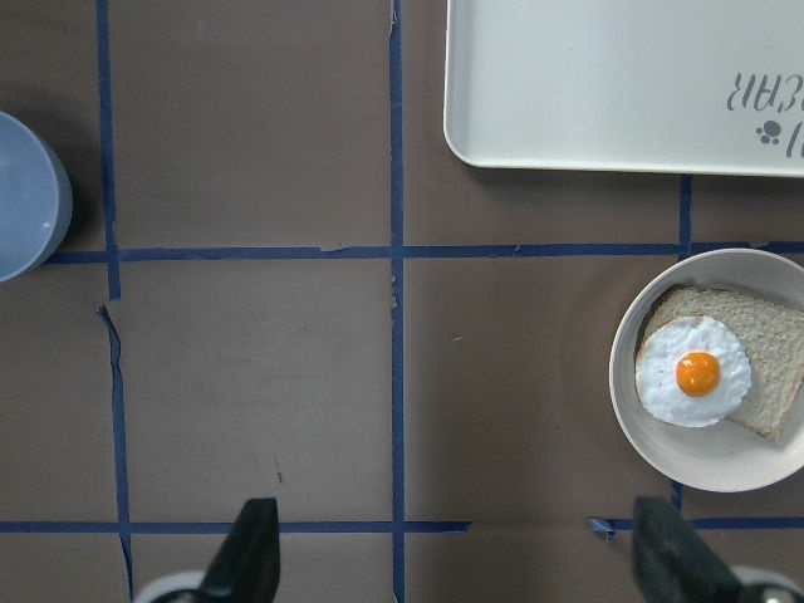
Input: how far forward must the claw go to be level with the fried egg seen at column 694, row 367
Give it in cm.
Output: Looks like 30.5cm.
Input: how far forward must the claw go to be level with the bread seen at column 769, row 329
Give it in cm.
Output: Looks like 32.1cm.
Input: What move in the plane perpendicular to the gripper's axis makes the tool tip face the bread seen at column 769, row 329 head-on (cm)?
Output: That's 28.4cm right and 0.0cm up.
Input: Horizontal alignment with the fried egg seen at column 694, row 367 requires moving which way, left or right?
Output: My answer: right.
